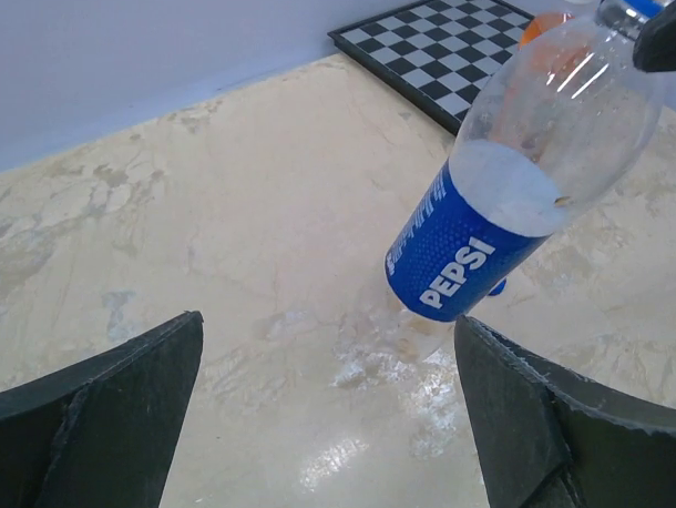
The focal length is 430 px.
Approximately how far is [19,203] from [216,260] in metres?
0.247

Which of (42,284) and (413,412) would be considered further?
(42,284)

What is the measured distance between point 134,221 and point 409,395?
13.51 inches

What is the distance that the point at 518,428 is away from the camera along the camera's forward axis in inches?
3.69

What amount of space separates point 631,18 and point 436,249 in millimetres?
108

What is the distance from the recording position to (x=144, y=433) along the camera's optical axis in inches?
4.21

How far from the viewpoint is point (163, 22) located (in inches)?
21.29

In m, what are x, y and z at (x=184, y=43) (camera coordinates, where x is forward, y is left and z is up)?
(0.572, 0.203, 0.278)

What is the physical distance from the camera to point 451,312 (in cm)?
22.0

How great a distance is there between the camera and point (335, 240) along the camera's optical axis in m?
0.463

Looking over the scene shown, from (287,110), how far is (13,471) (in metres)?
0.573

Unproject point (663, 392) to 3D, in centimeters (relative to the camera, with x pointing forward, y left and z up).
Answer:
(36.8, -28.7, -12.2)

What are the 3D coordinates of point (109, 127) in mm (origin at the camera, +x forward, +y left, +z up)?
(572, 301, 167)

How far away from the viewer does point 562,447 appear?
0.075 meters

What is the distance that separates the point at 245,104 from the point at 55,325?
35.9cm

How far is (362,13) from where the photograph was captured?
0.695m

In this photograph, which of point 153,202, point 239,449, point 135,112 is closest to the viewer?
point 239,449

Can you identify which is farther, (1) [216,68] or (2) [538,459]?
(1) [216,68]

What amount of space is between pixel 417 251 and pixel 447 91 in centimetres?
44.9

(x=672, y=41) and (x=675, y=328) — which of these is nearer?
(x=672, y=41)

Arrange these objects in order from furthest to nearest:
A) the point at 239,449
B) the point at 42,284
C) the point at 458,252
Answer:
the point at 42,284
the point at 239,449
the point at 458,252

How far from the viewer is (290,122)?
1.887ft

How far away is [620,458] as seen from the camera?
0.059m
